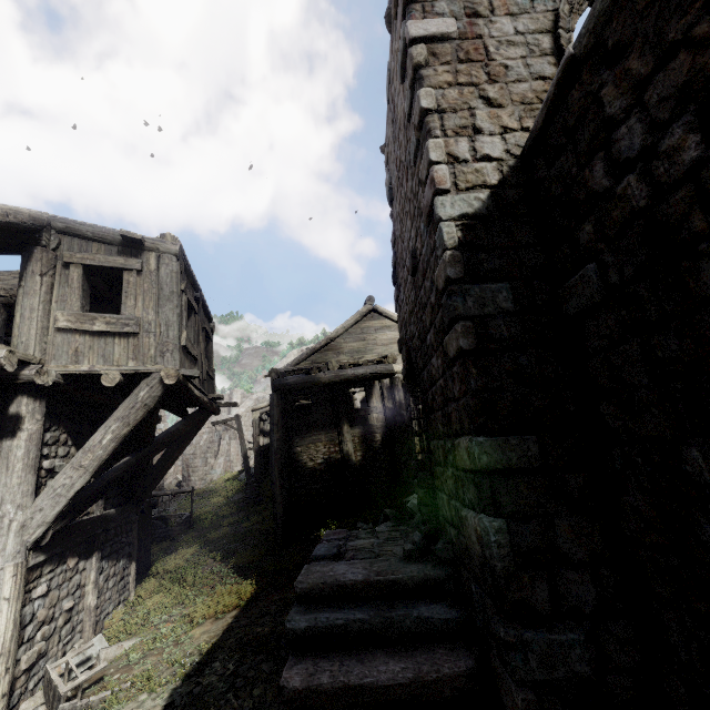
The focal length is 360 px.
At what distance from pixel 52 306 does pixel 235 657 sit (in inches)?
272

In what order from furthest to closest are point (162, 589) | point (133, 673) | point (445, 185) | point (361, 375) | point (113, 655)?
point (361, 375), point (162, 589), point (113, 655), point (133, 673), point (445, 185)

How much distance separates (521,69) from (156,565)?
15.6 metres

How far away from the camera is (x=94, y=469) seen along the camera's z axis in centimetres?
598

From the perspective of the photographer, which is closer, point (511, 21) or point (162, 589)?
point (511, 21)

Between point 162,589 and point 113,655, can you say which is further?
point 162,589

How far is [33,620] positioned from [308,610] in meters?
4.66

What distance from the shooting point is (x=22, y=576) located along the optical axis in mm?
5383

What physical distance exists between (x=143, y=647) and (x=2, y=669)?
2.40 meters

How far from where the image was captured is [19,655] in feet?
17.5

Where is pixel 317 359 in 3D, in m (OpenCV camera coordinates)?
(-1.64, 0.22, 15.63)

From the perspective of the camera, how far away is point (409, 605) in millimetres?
4832

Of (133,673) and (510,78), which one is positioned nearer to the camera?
(510,78)

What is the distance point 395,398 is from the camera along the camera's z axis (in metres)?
13.2

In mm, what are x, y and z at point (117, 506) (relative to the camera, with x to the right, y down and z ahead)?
(-6028, 3836, 8992)

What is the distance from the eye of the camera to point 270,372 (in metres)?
12.9

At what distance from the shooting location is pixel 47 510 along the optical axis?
18.4 feet

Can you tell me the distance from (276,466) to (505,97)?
36.5 feet

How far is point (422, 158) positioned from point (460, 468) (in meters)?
4.28

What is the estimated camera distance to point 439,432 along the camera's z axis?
548cm

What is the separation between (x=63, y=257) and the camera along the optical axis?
22.0ft

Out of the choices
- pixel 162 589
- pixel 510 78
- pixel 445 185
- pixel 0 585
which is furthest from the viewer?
pixel 162 589

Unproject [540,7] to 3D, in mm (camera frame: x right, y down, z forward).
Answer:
(2685, -5025, 5129)
